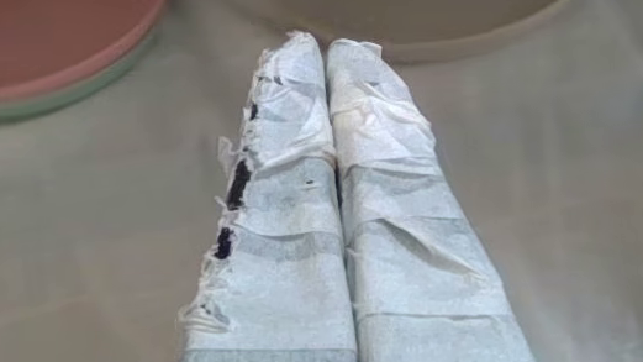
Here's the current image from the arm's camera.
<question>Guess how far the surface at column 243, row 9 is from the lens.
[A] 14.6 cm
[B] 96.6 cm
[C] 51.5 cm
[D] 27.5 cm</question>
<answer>C</answer>
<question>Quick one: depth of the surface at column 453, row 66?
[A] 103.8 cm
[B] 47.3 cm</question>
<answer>B</answer>
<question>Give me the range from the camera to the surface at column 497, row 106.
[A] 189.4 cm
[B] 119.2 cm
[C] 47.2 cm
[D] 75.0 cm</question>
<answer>C</answer>
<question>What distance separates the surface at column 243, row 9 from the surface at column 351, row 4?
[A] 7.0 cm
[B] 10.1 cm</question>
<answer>A</answer>
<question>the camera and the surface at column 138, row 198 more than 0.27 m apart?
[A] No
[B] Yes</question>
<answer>B</answer>
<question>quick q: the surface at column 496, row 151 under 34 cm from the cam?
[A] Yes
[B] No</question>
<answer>B</answer>
